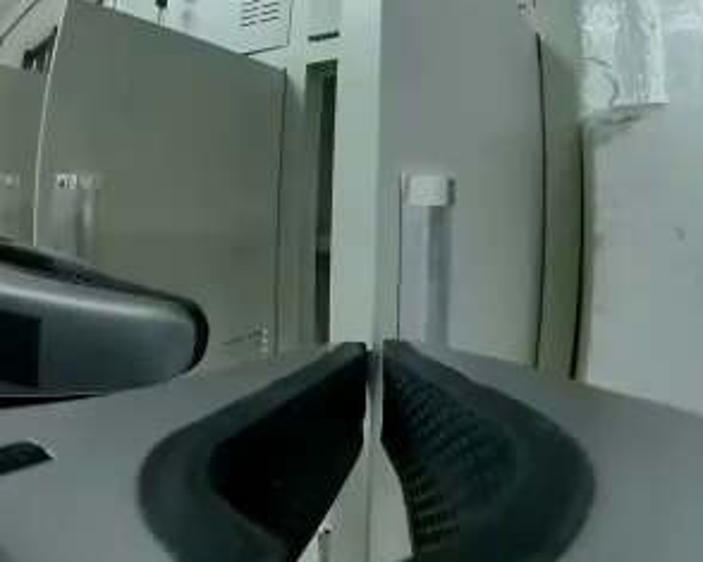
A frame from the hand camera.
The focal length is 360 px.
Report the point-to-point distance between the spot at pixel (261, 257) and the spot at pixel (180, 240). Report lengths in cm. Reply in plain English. Around 10.3 centimetres.
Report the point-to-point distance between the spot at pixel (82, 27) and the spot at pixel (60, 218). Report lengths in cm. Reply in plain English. Around 15.4 centimetres.
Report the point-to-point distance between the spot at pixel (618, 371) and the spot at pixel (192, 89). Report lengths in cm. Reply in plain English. Around 44.3 centimetres.
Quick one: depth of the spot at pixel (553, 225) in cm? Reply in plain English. It's 28.1 centimetres away.
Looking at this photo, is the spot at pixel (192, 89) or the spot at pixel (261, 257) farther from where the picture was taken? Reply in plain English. The more distant is the spot at pixel (261, 257).
